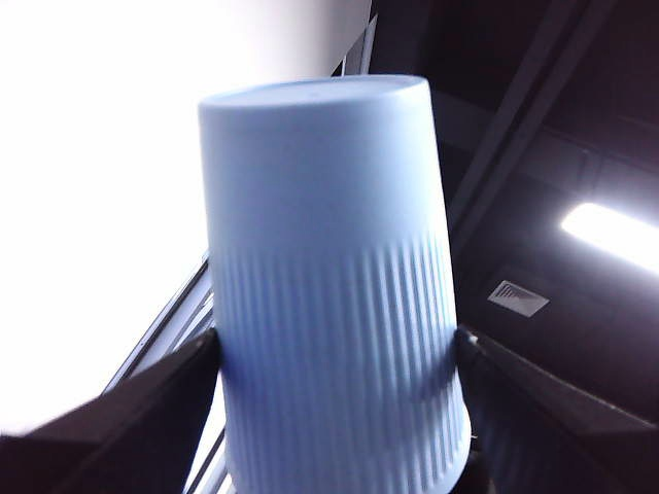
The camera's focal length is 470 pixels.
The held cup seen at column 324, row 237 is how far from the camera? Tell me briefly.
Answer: Somewhere near 9.9 cm.
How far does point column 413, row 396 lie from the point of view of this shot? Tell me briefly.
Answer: About 11.2 cm.
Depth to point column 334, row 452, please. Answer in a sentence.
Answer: I'd say 10.9 cm.
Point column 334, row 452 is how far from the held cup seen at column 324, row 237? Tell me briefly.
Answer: Approximately 5.1 cm.
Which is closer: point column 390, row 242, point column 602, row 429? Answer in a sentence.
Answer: Point column 602, row 429 is closest.
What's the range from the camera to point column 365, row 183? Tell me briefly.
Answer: Looks like 9.8 cm.
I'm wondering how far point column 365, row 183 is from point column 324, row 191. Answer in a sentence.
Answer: That's roughly 0.9 cm.
